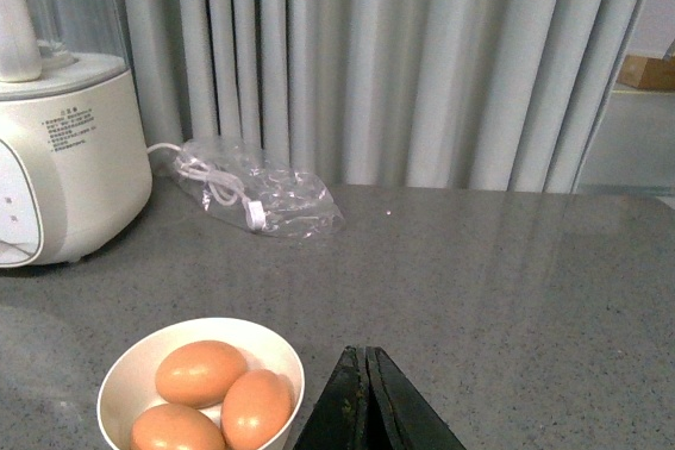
Q: gripper aperture needed for the brown egg seen at 256,410, in inches?
A: 1.8
Q: I want to know how far the brown egg seen at 256,410 is from the camera. [inches]
A: 10.5
Q: Compute the depth of the bowl in camera coordinates. [inches]
A: 11.4
